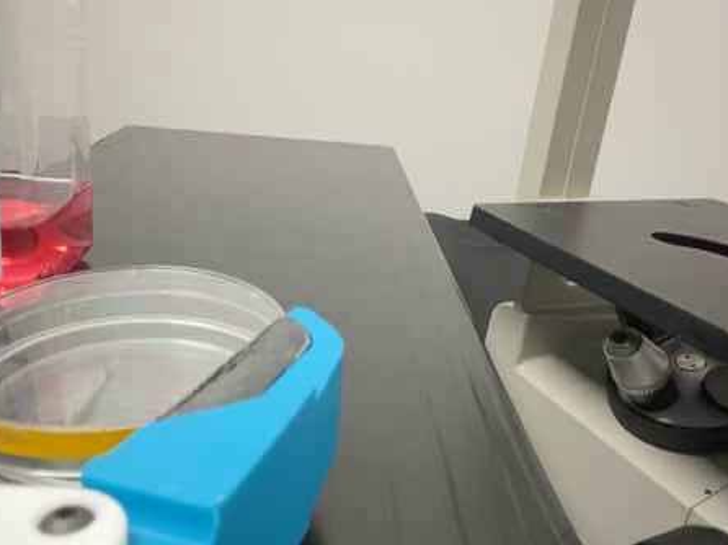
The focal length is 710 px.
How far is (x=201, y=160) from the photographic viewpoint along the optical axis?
20.65 inches

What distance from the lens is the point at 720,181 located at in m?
0.96

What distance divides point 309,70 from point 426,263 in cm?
65.7

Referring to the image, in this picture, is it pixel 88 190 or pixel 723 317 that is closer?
pixel 723 317

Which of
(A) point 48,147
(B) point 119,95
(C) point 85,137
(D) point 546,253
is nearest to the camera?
(A) point 48,147

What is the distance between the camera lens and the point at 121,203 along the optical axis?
0.40 metres

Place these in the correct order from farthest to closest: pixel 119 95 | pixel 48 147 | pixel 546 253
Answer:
pixel 119 95 > pixel 546 253 > pixel 48 147

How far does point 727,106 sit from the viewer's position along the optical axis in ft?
3.04

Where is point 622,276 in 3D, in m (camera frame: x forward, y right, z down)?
(0.296, 0.105, 0.002)

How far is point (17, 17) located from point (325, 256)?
0.17 m

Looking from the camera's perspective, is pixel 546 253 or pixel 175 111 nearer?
pixel 546 253

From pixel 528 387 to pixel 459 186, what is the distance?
2.133 ft

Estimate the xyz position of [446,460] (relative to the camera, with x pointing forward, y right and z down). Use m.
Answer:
(0.202, 0.023, 0.053)

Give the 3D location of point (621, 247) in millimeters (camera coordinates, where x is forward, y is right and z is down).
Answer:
(333, 117, -12)

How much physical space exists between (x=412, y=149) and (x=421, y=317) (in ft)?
2.40

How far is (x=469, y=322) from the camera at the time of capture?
0.971 ft

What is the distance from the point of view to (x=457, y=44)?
3.142 feet

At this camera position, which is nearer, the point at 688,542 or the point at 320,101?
the point at 688,542

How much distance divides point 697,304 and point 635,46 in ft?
2.38

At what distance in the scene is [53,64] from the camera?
26.1 cm

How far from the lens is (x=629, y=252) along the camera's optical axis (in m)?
0.33

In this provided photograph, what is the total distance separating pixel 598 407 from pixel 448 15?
0.71 meters

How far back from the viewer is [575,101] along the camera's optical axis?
42.4 centimetres
